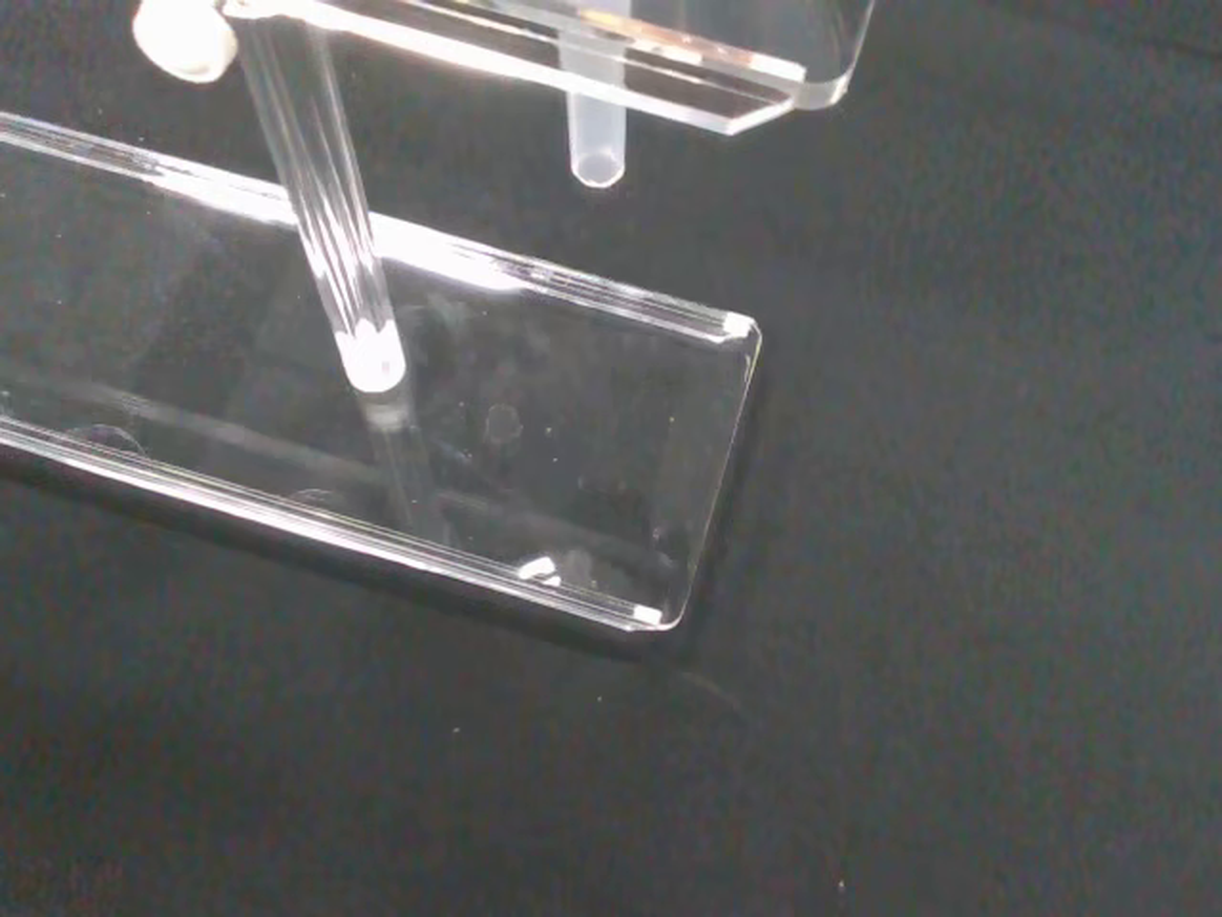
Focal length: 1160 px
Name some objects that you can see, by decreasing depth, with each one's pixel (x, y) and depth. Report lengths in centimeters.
clear acrylic rack: [293, 358]; 32.7 cm
translucent plastic tube: [291, 77]; 21.1 cm
translucent plastic tube: [596, 128]; 20.4 cm

